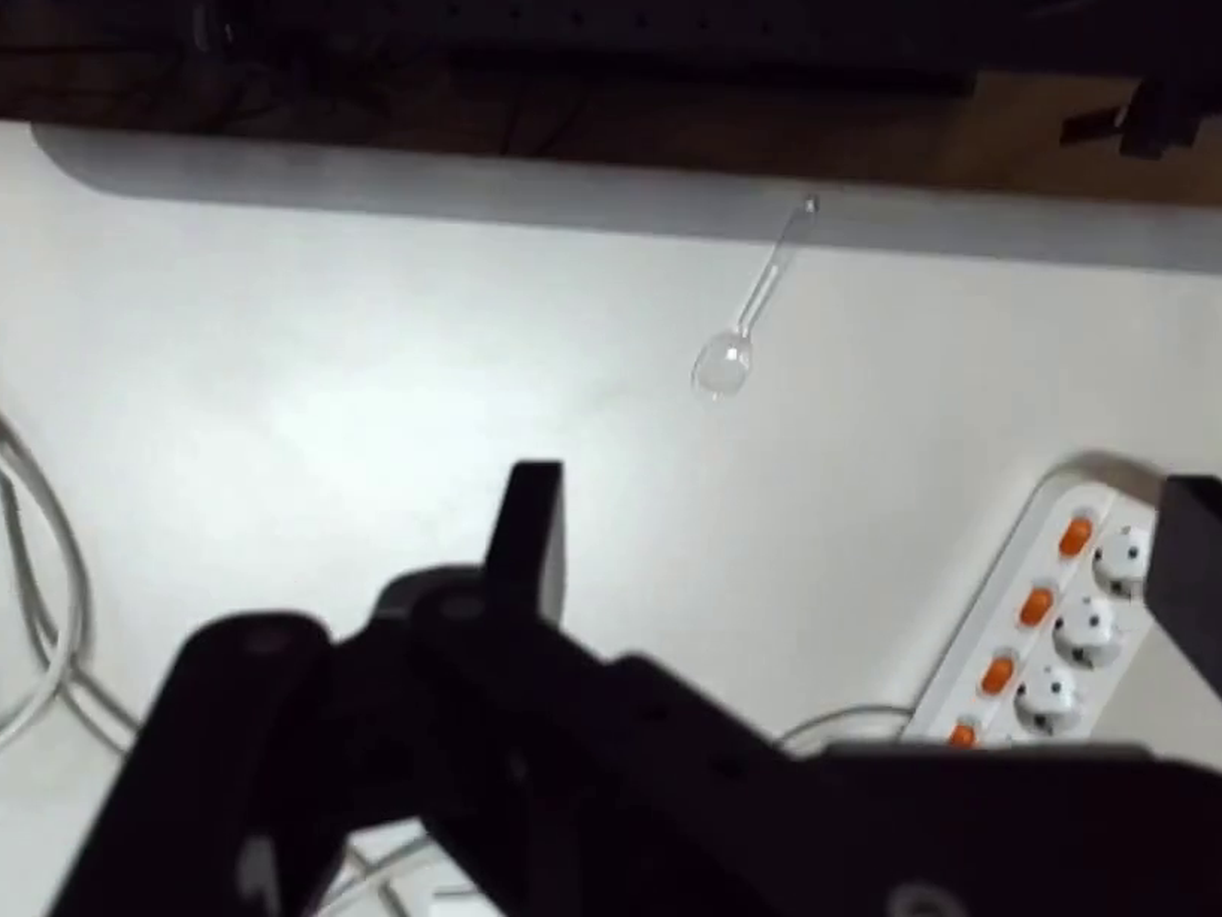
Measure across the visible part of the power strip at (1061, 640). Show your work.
Real size ≈ 8.4 cm
Edges: (977, 594), (1122, 674)
Apparent size = √((1122 - 977)² + (674 - 594)²) = 166 px
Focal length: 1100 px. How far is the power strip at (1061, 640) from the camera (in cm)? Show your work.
Distance from the camera = focal length × real size / apparent size = 1100 × 8.4 / 166 = 55.7 cm
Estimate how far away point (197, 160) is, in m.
0.570
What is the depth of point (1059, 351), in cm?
58.3
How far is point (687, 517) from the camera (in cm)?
60.4
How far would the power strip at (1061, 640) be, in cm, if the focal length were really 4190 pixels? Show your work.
Distance from the camera = focal length × real size / apparent size = 4190 × 8.4 / 166 = 212.0 cm
